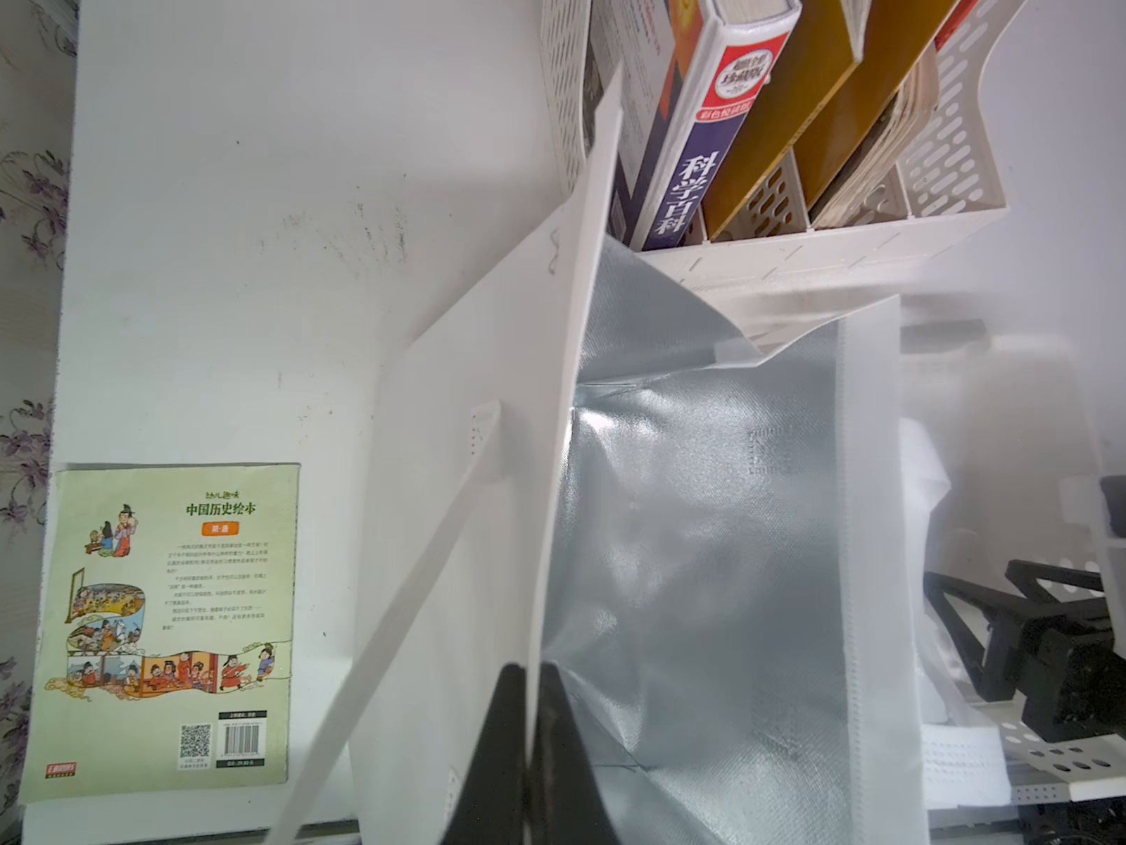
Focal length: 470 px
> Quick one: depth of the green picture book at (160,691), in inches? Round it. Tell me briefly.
The green picture book at (160,691) appears at a camera distance of 15 in.
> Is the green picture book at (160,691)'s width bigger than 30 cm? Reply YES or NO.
NO
